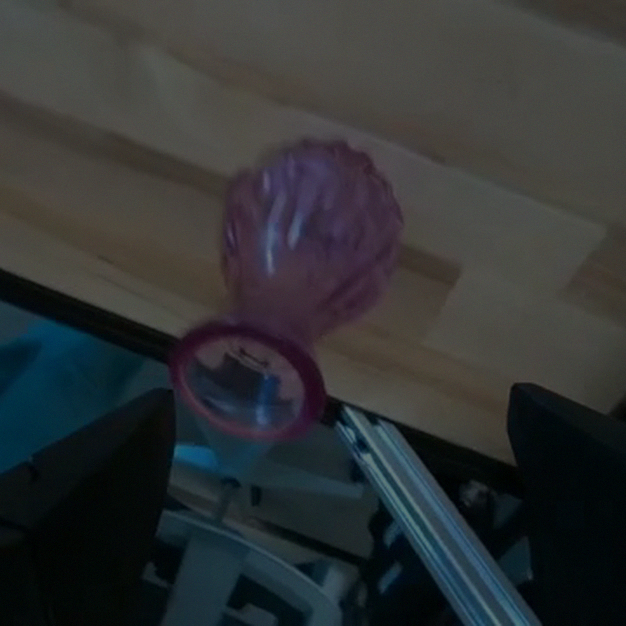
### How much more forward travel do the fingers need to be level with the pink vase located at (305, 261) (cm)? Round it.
5 cm

